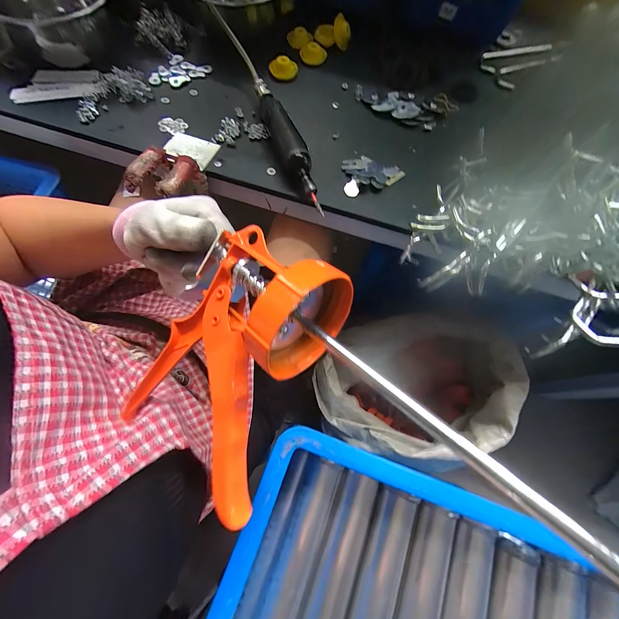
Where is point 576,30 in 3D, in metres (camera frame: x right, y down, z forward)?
(0.484, -0.505, 0.488)

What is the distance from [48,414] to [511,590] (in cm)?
59.6

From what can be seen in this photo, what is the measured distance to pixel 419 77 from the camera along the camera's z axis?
1.471 feet

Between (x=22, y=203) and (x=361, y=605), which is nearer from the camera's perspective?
(x=22, y=203)

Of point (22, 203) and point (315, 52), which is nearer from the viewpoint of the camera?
point (22, 203)

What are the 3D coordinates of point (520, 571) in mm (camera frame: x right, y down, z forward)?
(299, 371, 382)

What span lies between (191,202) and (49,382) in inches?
5.92

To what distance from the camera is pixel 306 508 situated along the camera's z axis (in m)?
0.425

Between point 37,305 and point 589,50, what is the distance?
884 mm

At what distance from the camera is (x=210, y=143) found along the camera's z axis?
1.348 feet

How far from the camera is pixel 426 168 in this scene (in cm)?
41.2

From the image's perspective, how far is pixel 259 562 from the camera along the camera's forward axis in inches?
16.66

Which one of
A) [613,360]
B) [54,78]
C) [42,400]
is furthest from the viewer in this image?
[613,360]

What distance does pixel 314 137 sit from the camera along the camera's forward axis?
0.432 m

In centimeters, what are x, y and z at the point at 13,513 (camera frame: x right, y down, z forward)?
(-14.0, 9.6, 12.7)

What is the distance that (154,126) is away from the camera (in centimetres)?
43.3

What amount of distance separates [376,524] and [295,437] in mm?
197

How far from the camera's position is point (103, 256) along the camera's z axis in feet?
0.926

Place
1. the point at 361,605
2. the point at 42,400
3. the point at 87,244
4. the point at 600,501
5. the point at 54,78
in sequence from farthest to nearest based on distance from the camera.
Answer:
the point at 600,501
the point at 54,78
the point at 361,605
the point at 87,244
the point at 42,400

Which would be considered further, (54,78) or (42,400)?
(54,78)

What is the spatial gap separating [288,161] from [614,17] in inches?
25.49

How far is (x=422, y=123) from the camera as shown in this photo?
441 mm

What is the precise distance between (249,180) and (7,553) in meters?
0.416
